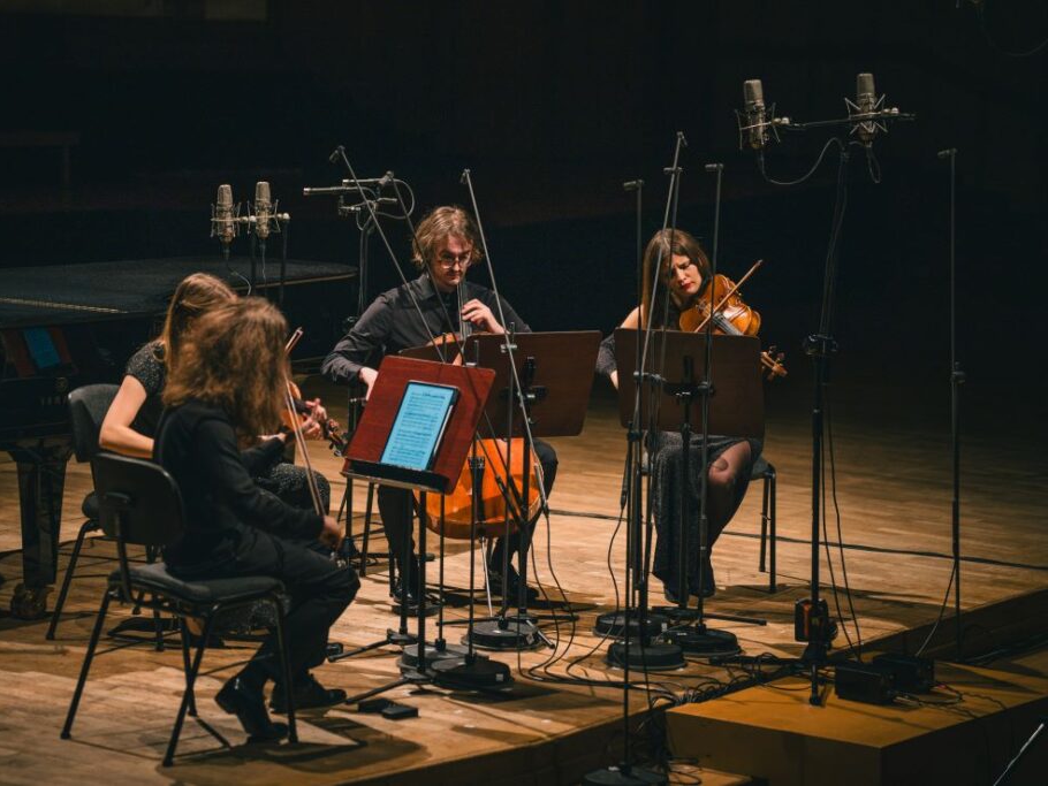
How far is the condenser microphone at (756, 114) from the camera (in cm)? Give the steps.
Opposite edges: (752, 79), (760, 149)
Actual size across the view ≈ 17.6 cm
Size in the image = sqrt((760 - 752)^2 + (149 - 79)^2) = 70 px
Focal length ≈ 3860 px
Distance from the camera = focal length * actual size / size in the image = 3860 * 17.6 / 70 = 970.5 cm
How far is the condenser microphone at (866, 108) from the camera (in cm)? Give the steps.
Opposite edges: (866, 72), (866, 144)
Actual size across the view ≈ 17.8 cm
Size in the image = 144 - 72 = 72 px
Distance from the camera = focal length * actual size / size in the image = 3860 * 17.8 / 72 = 954.3 cm
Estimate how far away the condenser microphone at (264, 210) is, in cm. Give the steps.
Opposite edges: (263, 180), (264, 239)
Actual size across the view ≈ 17.5 cm
Size in the image = sqrt((264 - 263)^2 + (239 - 180)^2) = 59 px
Distance from the camera = focal length * actual size / size in the image = 3860 * 17.5 / 59 = 1144.9 cm
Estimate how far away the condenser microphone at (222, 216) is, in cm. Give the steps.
Opposite edges: (225, 183), (225, 258)
Actual size across the view ≈ 22.6 cm
Size in the image = 258 - 183 = 75 px
Distance from the camera = focal length * actual size / size in the image = 3860 * 22.6 / 75 = 1163.1 cm
